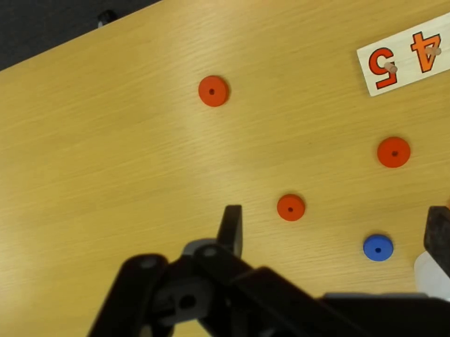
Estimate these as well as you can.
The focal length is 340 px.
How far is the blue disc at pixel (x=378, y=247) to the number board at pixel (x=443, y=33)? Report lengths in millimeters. 267 mm
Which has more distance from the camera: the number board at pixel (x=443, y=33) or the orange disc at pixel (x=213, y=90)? the orange disc
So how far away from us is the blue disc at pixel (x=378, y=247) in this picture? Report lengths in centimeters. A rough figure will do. 46 cm
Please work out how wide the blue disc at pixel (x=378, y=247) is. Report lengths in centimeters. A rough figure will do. 4 cm
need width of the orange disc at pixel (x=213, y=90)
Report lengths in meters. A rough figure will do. 0.04 m
